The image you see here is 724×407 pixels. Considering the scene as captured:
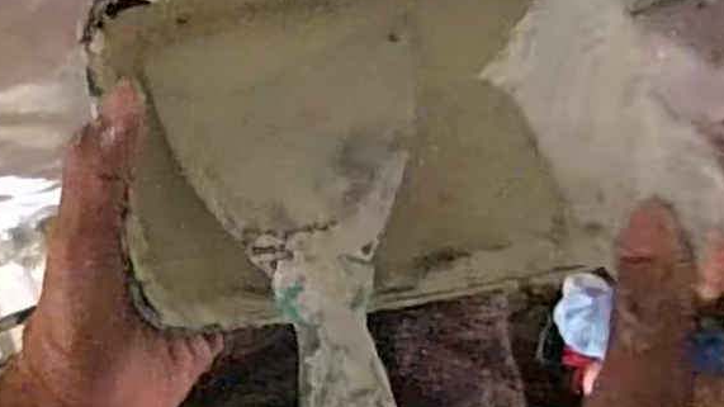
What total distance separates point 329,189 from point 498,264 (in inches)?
2.55

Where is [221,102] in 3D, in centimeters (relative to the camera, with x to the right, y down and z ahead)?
(-5.0, -3.6, 33.4)

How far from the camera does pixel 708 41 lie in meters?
2.225

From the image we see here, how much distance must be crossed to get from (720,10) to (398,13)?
6.516ft

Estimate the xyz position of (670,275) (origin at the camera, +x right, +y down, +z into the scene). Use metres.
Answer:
(0.078, 0.020, 0.265)

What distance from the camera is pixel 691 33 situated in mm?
2181

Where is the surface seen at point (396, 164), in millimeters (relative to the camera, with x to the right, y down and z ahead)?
(10, -13, 331)

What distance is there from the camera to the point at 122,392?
0.308 meters

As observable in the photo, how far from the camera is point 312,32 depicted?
0.344 meters

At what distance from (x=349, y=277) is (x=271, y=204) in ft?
0.125

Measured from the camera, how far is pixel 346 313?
0.299 metres

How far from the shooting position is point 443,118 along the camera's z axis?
0.359m

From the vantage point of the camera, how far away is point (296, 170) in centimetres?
32.8

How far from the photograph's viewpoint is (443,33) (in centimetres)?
35.7

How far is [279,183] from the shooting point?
1.069 feet

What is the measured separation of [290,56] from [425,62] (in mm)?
49
